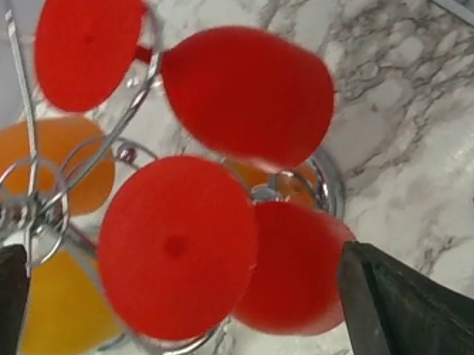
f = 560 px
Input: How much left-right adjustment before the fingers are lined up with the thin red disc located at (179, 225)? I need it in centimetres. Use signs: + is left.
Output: 0.5
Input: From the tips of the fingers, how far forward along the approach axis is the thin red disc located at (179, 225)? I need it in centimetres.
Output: 5.1
